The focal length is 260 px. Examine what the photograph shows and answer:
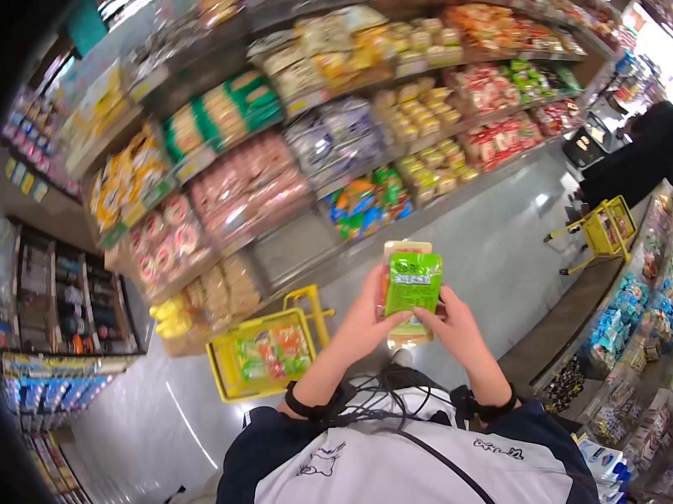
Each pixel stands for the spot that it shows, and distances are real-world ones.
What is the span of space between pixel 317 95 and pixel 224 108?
0.778 ft

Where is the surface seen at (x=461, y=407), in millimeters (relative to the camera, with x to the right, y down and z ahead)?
(197, 258, 333)

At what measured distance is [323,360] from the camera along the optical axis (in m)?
0.308

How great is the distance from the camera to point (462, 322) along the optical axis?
0.291 meters

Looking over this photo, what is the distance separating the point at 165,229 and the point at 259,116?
40.7cm

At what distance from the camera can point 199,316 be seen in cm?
88.8

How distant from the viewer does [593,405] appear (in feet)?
1.354

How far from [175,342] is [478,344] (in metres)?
1.167

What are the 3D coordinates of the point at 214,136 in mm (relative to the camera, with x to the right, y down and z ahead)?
(-295, -268, 517)

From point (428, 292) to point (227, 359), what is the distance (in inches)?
37.09

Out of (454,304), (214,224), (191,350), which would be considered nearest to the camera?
(454,304)

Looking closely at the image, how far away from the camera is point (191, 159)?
503 mm

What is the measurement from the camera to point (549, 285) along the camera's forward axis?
124.6 cm

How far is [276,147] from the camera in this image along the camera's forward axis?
629 millimetres

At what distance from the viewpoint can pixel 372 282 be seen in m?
0.319

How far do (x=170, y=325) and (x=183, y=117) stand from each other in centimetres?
66.7

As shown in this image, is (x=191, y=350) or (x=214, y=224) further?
(x=191, y=350)

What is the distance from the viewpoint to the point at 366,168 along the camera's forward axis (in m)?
0.704

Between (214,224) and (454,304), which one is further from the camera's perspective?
(214,224)

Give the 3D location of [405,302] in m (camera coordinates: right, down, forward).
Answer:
(0.088, 0.066, 0.323)

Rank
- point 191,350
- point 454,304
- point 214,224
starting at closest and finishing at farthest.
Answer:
1. point 454,304
2. point 214,224
3. point 191,350

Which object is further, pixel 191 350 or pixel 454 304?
pixel 191 350

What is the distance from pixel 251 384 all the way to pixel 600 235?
1.994 metres
